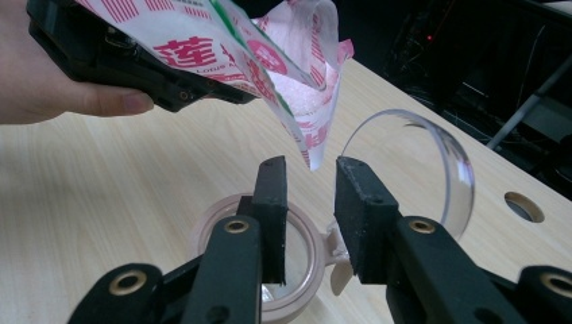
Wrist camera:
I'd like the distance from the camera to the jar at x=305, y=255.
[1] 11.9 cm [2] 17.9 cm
2
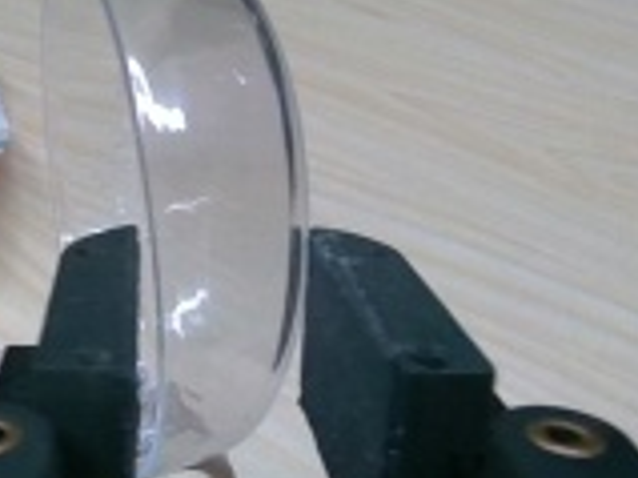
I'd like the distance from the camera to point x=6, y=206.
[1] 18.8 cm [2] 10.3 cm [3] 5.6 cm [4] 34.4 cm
4
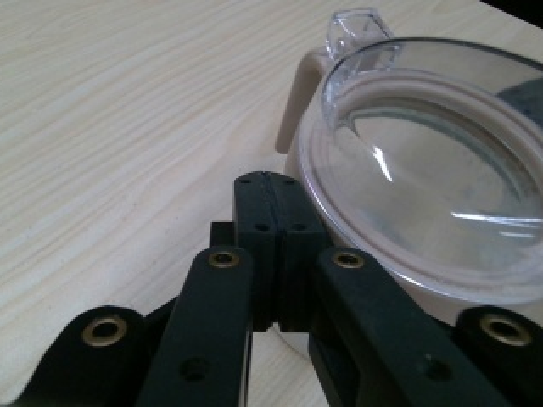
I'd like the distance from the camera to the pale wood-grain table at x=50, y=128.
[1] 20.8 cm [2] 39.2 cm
1
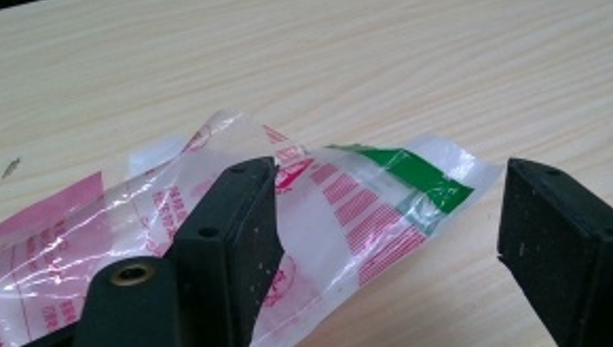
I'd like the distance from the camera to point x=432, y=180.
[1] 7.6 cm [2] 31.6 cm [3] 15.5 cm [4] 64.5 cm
3
